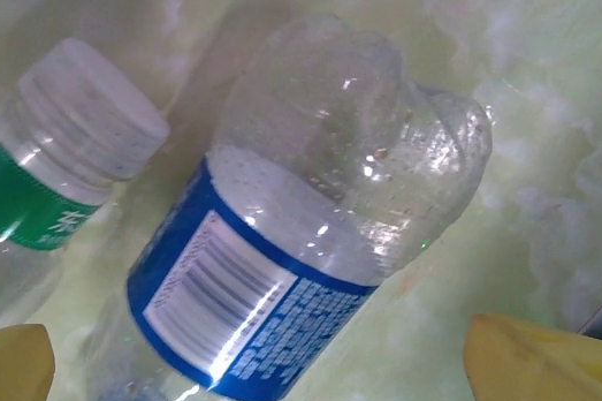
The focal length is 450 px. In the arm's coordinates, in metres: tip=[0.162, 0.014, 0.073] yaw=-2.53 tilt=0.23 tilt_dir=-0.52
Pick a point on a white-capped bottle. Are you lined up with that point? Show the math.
White-capped bottle: at (51, 202)
Spot straight below the gripper: (260, 322)
Gap right in the picture: about -0.056 m
Gap up in the picture: about 0.022 m
Picture right, in the arm's axes = (cos(yaw), sin(yaw)) = (cos(-2.53), sin(-2.53)) = (-0.819, -0.574)
Picture up, in the arm's axes = (-sin(yaw), cos(yaw)) = (0.574, -0.819)
Move = gap right * picture right + gap up * picture up = -0.056 * (-0.819, -0.574) + 0.022 * (0.574, -0.819) = (0.058, 0.014) m
Target = tip + move = (0.162, 0.014) + (0.058, 0.014) = (0.220, 0.028) m
Distance to move = sqrt(0.058^2 + 0.014^2) = 0.060 m
Lined up (within 0.02 m)? 0.060 >= 0.02, so no
